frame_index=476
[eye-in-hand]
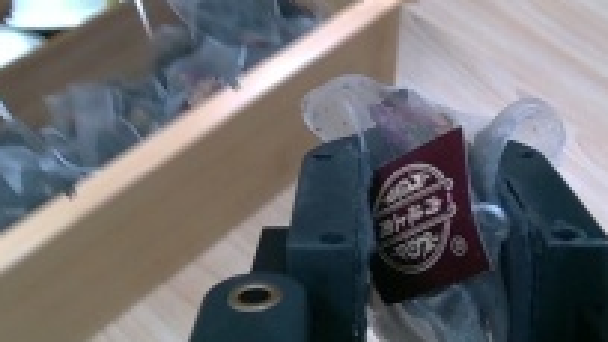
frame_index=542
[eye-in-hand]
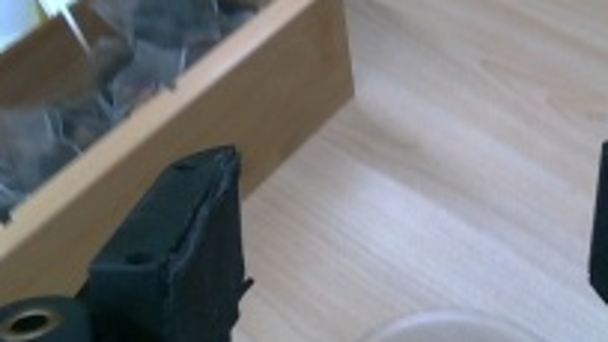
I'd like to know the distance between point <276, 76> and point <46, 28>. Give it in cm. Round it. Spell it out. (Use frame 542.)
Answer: nine centimetres
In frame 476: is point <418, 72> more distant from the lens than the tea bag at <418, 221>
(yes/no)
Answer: yes
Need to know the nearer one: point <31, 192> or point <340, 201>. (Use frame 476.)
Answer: point <340, 201>
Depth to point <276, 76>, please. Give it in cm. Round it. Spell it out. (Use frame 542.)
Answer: twenty-six centimetres
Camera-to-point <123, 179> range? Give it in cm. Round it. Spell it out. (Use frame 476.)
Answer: twenty-three centimetres
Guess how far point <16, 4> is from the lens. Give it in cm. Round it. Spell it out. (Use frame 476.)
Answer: thirty centimetres
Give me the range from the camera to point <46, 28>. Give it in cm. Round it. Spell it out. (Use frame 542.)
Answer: twenty-six centimetres
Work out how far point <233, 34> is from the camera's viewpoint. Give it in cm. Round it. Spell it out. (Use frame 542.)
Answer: twenty-five centimetres
